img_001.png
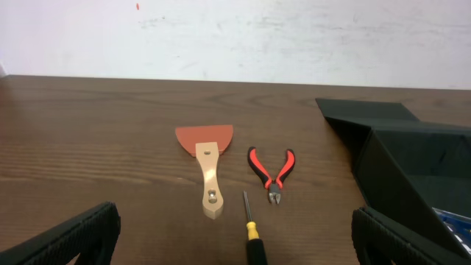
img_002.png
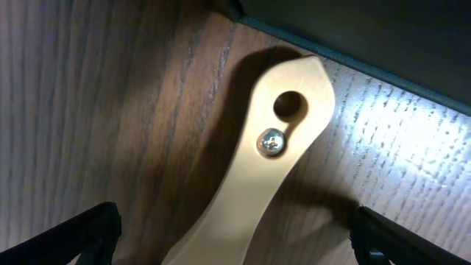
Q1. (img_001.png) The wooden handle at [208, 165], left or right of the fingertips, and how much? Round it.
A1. 4 centimeters left

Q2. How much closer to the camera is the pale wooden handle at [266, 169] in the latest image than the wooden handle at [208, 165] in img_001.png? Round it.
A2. 26 centimeters

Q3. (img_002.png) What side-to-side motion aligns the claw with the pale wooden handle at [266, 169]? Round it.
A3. 1 centimeter right

